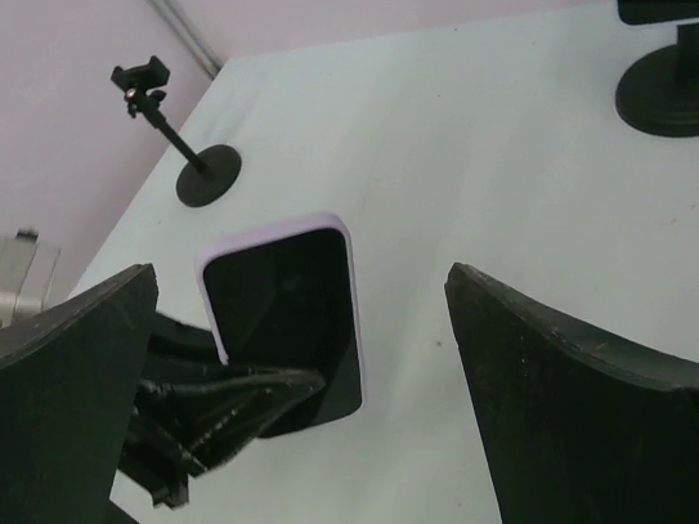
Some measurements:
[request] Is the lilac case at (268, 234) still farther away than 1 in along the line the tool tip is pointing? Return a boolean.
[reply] True
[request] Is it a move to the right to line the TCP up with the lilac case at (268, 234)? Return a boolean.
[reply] False
